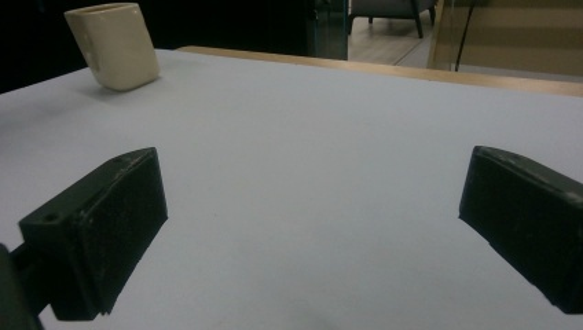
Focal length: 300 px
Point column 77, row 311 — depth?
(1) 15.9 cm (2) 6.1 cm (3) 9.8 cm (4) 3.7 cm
2
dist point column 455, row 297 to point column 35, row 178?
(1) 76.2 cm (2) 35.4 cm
2
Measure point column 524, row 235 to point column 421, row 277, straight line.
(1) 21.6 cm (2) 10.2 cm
2
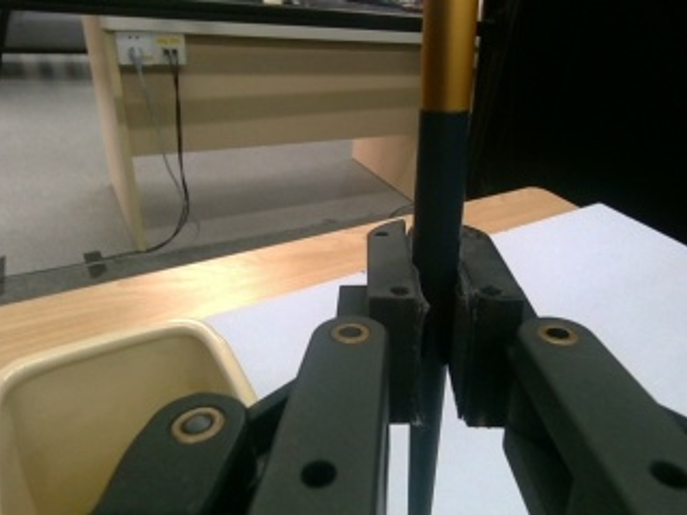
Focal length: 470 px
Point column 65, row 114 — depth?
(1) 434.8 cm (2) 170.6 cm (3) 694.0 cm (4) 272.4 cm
4
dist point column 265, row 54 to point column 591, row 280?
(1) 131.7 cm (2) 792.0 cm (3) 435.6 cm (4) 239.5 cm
1
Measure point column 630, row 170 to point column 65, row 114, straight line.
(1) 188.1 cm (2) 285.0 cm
2
